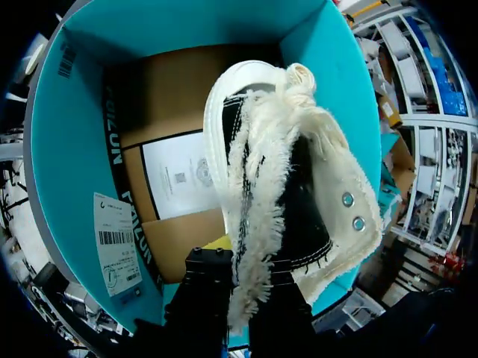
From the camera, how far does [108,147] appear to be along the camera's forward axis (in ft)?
0.471

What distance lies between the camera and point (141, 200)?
202 millimetres

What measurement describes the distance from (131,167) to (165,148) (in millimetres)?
60

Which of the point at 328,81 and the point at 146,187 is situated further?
the point at 146,187

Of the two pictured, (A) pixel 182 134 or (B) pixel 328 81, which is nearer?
(B) pixel 328 81

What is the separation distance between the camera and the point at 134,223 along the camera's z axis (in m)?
0.182

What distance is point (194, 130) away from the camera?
0.205m

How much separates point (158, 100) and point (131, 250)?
0.209 meters

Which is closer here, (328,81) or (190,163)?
(328,81)

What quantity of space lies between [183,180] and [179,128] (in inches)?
2.89

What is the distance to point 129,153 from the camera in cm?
18.6

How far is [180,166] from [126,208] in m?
0.099

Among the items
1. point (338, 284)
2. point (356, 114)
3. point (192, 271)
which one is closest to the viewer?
point (192, 271)

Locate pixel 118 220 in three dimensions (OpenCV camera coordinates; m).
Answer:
(-0.146, 0.052, 0.145)

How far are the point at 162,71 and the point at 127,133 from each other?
0.104 metres

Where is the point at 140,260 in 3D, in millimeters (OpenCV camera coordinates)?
(-143, 121, 172)

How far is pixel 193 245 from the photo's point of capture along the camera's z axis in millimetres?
231

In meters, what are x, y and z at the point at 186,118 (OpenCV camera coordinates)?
(-0.073, -0.080, 0.199)

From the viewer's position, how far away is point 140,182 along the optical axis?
0.649 feet

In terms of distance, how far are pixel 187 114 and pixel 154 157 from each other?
3.00 inches

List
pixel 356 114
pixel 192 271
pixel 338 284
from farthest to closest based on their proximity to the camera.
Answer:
pixel 338 284, pixel 356 114, pixel 192 271

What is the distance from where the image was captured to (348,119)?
0.125 m

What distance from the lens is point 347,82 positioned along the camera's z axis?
110mm
